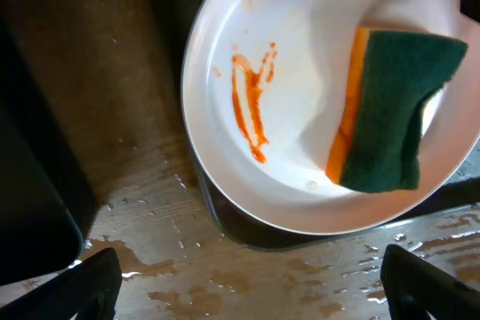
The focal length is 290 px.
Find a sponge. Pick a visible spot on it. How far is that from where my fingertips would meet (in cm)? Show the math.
Where the fingertips would meet: at (250, 262), depth ≈ 9.5 cm
Sponge: at (395, 110), depth ≈ 16.9 cm
Forward = object depth - fingertip depth = 16.9 - 9.5 = 7.4 cm
Right of the fingertips ≈ 8.5 cm
Down from the fingertips ≈ -6.3 cm
Straight-line distance = sqrt(forward^2 + right^2 + down^2) = sqrt(7.4^2 + 8.5^2 + (-6.3)^2) = 12.9 cm
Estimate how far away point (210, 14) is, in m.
0.158
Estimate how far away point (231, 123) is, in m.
0.191
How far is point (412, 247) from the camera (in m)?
0.244
